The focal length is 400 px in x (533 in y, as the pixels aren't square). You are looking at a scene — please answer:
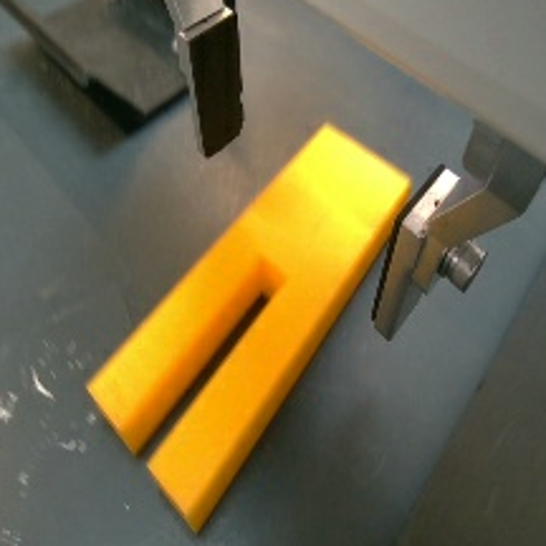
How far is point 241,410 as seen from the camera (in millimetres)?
136

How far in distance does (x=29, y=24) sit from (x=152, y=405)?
0.19m

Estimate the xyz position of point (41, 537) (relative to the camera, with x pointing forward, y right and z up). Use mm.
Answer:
(134, -80, -69)

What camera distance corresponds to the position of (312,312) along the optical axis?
156mm

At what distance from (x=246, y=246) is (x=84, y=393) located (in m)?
0.08

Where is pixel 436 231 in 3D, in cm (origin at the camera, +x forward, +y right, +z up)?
(10.7, 4.5, 0.9)

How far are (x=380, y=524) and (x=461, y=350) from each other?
7.0cm

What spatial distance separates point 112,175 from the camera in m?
0.22

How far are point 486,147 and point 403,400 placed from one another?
3.59 inches

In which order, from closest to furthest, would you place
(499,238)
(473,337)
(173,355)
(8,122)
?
(173,355), (473,337), (499,238), (8,122)

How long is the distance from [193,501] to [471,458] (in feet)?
0.31

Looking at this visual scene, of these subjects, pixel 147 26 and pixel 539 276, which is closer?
pixel 539 276

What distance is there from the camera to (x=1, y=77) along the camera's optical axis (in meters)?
0.26

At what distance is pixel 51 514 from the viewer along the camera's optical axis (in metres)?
0.14

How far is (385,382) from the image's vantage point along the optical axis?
164 millimetres

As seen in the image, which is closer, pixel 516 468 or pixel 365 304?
pixel 516 468

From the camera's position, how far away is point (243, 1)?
0.32m

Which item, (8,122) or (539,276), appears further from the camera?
(8,122)

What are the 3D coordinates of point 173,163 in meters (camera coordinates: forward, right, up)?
(0.225, -0.056, 0.047)

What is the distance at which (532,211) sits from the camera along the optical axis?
0.21m

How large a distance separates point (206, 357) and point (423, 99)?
19.6cm

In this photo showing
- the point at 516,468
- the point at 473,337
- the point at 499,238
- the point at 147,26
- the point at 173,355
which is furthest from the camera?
the point at 147,26

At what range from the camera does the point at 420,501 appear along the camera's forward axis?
134 mm
